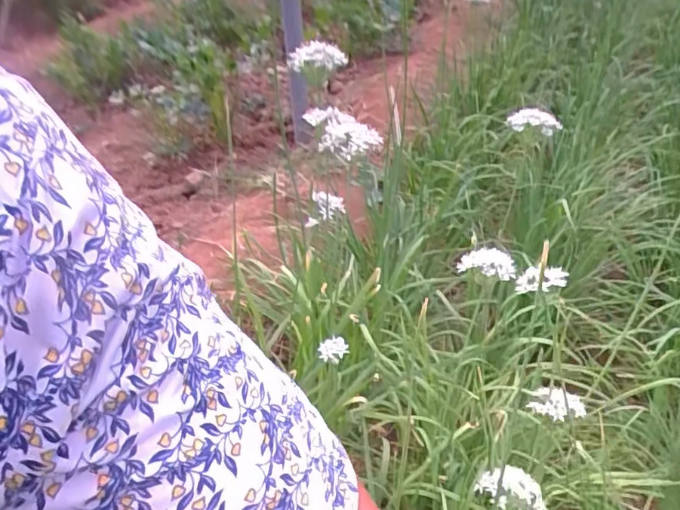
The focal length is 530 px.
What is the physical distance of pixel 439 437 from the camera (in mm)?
484

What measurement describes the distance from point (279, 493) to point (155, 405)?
66 millimetres

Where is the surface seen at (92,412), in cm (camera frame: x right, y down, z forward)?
(-8.9, 5.6, 18.9)

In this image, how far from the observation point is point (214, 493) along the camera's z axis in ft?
0.685

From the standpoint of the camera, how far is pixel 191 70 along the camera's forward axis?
51.04 inches

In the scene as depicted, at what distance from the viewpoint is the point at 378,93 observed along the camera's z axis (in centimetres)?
156.2

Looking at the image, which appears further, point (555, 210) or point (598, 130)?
point (598, 130)

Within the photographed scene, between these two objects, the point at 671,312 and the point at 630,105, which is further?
the point at 630,105

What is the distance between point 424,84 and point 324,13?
0.406 metres

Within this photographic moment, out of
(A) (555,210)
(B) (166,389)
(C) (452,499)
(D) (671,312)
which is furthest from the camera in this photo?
(A) (555,210)

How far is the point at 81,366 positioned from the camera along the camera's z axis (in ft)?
0.583

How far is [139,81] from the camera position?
5.260 ft

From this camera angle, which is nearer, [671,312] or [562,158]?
[671,312]

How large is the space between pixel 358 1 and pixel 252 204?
0.766 metres

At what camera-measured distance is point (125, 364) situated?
0.197m

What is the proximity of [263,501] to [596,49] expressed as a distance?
1669mm

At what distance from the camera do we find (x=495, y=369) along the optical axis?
0.607 m

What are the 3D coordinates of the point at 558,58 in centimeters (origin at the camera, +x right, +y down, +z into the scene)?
(51.4, -46.2, 124.3)

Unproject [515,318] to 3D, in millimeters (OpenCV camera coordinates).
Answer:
(220, 80, 665)

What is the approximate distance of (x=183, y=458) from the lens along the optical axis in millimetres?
206

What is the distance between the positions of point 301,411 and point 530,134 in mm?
838

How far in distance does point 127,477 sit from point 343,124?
243 mm

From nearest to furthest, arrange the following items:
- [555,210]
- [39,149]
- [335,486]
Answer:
[39,149]
[335,486]
[555,210]
